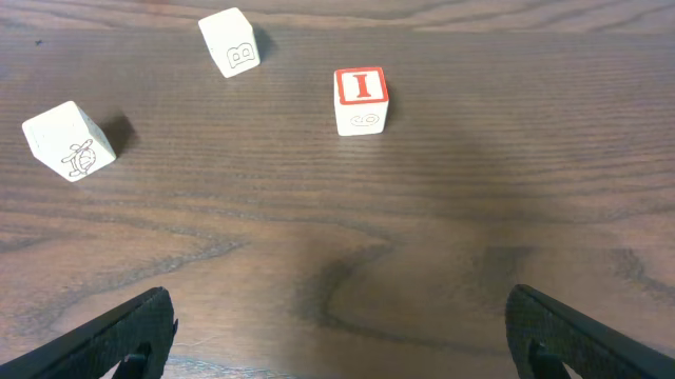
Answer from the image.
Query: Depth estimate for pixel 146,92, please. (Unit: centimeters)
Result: ~24.5 centimeters
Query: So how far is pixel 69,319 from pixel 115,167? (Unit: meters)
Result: ~0.091 meters
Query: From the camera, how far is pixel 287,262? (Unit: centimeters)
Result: ~18.7 centimeters
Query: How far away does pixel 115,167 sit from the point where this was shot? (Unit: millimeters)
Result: ~216 millimeters
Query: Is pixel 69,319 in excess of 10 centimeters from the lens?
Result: yep
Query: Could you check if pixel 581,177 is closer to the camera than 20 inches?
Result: yep
